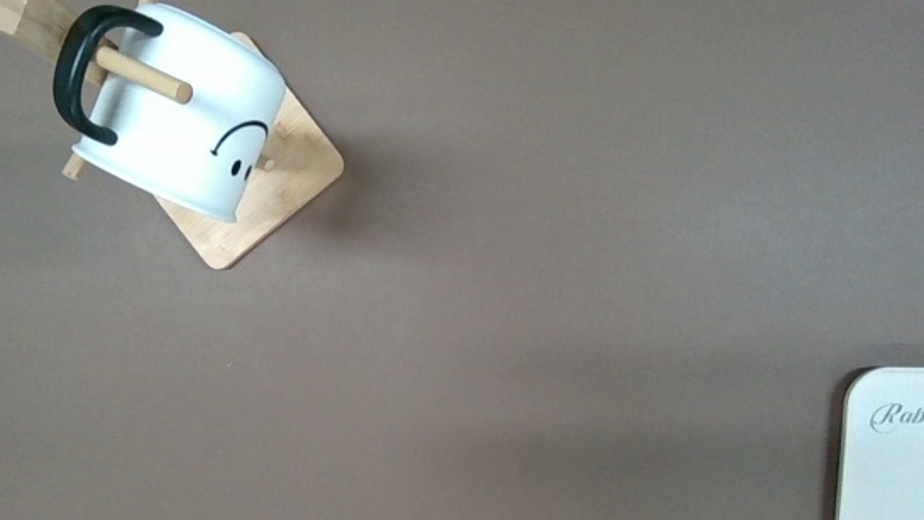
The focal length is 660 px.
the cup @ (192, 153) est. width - 0.107 m
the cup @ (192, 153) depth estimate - 0.333 m
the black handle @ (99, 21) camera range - 0.292 m
